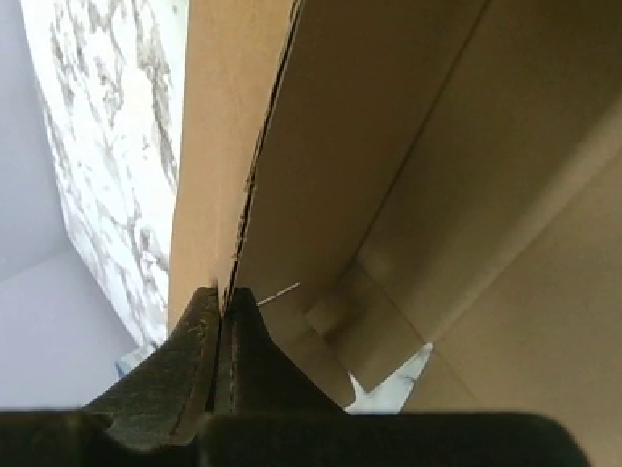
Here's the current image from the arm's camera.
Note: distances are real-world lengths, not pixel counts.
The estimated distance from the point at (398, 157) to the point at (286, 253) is 5.0 cm.
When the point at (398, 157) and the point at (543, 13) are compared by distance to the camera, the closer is the point at (543, 13).
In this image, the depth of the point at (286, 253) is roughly 20.9 cm.
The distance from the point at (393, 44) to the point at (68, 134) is 52.9 cm.
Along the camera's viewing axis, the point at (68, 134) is 60.8 cm out.
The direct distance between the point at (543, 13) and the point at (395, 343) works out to 15.4 cm.
